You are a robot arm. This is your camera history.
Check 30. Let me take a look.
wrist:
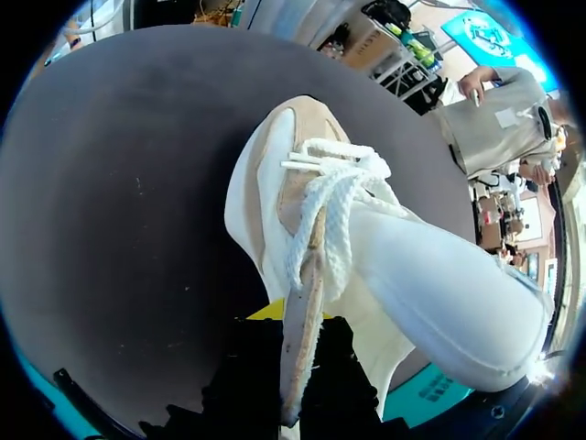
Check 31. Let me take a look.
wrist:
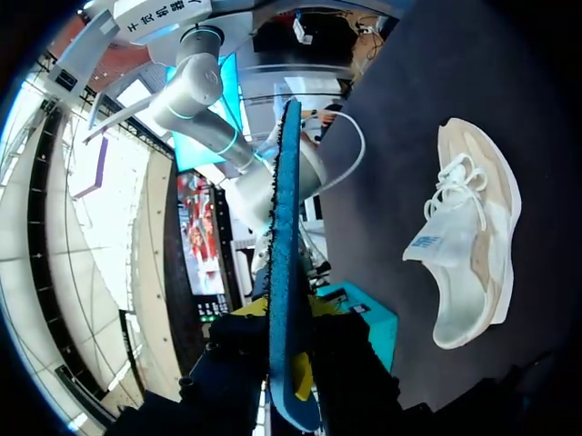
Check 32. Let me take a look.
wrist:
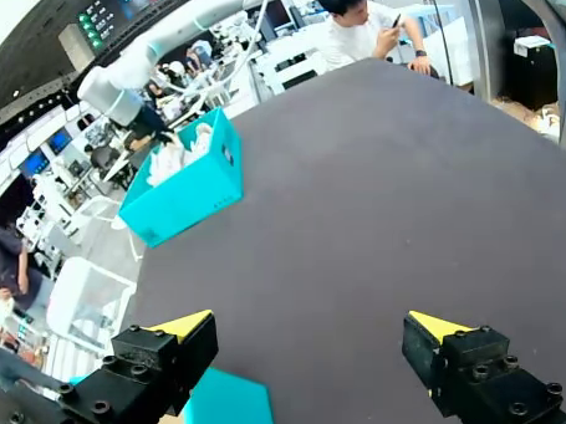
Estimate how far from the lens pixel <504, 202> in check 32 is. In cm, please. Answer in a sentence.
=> Pixel <504, 202> in check 32 sits about 29.3 centimetres away.
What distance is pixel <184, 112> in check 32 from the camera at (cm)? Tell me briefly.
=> 208.2 centimetres or so.
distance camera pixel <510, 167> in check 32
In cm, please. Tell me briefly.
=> Approximately 32.2 centimetres.
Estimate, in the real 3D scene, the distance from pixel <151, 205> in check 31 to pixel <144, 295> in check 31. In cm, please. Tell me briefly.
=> Best guess: 265.4 centimetres.
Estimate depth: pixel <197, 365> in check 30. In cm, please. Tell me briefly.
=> About 12.9 centimetres from the camera.
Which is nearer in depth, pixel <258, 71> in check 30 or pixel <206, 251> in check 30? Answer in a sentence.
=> It's pixel <206, 251> in check 30.
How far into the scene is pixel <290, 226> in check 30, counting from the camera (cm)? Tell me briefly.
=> Maybe 9.2 centimetres.
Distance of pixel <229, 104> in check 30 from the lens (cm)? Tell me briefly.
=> Roughly 18.3 centimetres from the viewpoint.
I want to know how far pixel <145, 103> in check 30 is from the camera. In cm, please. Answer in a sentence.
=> I'd estimate 14.1 centimetres.
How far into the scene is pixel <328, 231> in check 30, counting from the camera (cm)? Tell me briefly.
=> Around 8.4 centimetres.
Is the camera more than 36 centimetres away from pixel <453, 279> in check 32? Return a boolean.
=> False
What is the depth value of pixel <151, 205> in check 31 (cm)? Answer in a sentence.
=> It's about 463.9 centimetres away.
